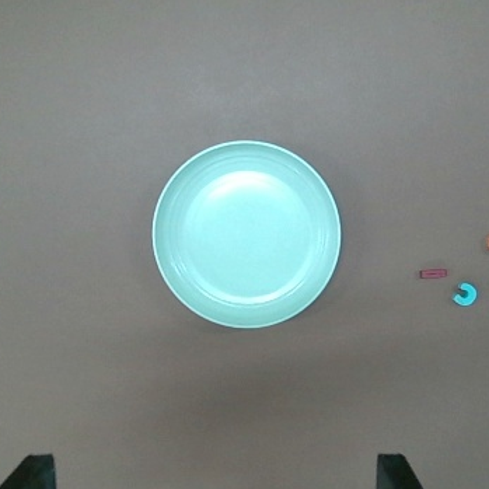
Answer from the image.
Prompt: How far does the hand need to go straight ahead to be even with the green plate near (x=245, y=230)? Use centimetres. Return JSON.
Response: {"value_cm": 42.9}

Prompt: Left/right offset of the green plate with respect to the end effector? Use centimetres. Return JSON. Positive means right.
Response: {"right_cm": 0.3}

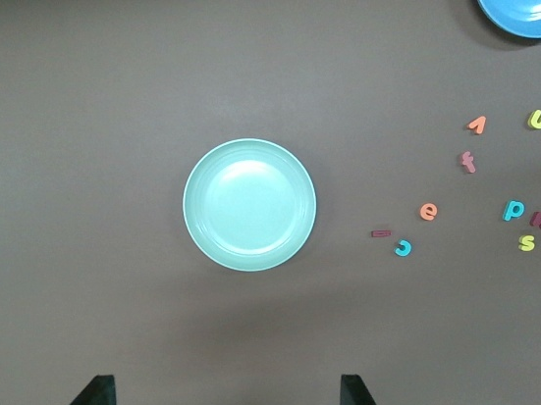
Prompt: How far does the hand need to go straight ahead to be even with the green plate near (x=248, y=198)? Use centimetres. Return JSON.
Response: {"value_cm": 42.6}

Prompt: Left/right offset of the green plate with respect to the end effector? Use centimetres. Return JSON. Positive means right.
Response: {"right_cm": 0.3}

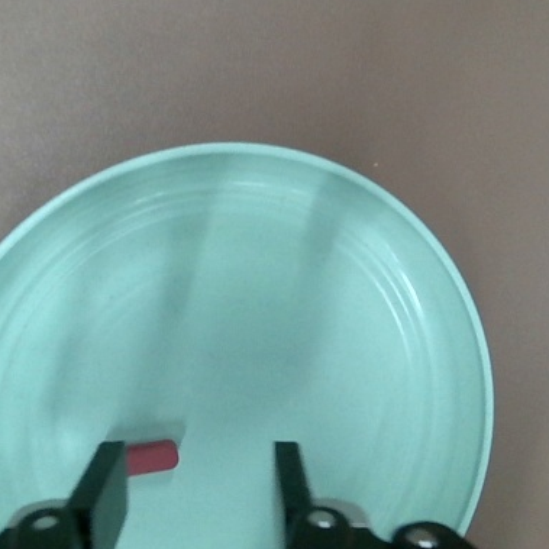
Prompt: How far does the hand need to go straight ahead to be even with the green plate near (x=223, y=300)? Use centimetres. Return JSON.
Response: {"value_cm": 4.2}

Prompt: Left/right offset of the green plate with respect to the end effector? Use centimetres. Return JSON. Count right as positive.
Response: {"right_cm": 0.7}

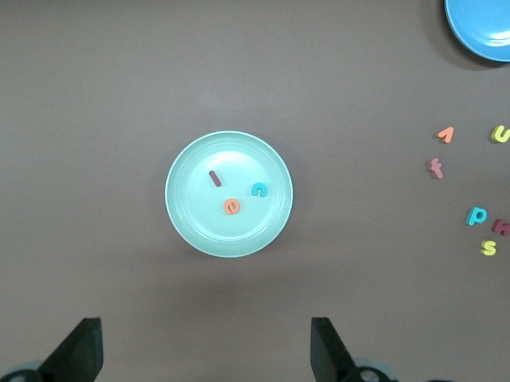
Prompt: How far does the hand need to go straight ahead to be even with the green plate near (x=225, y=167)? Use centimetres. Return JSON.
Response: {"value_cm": 40.6}

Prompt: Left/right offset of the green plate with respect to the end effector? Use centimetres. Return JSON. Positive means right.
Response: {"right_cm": 0.3}

